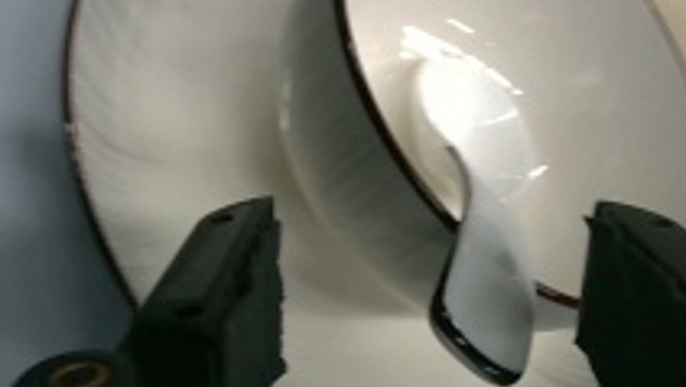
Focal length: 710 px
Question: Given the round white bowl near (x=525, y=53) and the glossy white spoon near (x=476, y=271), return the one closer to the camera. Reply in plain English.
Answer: Closer: the glossy white spoon

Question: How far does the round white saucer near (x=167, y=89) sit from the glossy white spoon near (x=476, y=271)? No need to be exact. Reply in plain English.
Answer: About 4in apart.

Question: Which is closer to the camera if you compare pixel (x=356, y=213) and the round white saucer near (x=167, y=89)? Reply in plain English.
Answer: pixel (x=356, y=213)

